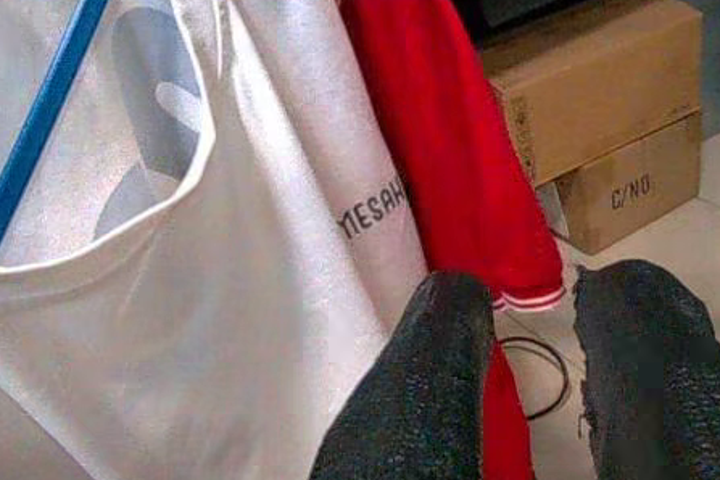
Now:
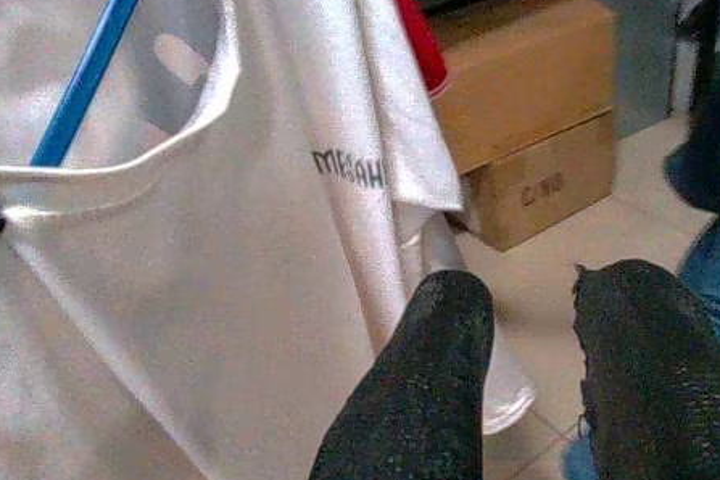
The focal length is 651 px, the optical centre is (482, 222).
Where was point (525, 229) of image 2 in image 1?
[615, 232]
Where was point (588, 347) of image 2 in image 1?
on the gripper
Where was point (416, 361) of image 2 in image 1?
on the gripper
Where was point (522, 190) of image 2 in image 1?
[612, 193]
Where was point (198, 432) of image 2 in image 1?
hidden
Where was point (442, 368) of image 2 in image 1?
on the gripper
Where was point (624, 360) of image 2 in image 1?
on the gripper
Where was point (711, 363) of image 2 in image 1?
on the gripper
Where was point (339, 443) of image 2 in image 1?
on the gripper
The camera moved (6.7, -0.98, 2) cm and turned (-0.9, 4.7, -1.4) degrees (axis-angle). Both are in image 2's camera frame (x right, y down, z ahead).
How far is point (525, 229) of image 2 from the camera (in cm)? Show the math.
Same point in image 1: (615, 232)
Lens distortion: small
With the camera's turn undone = (615, 232) rotated by (0.9, -4.7, 1.4) degrees = (560, 224)
Parallax in x = 560 - 525 = 35 px
Pixels from centre = 560 - 482 = 78 px
Depth = (focal length * move right - pixels from centre * move ahead) / parallax = (651 * 6.7 - 78 * 2) / 35 = (4361.7 - 156) / 35 = 4205.7 / 35 = 120.2 cm
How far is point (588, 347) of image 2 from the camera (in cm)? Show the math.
Same point in image 1: it moves with the camera, so can't triangulate
Estimated depth ≈ 9.6 cm
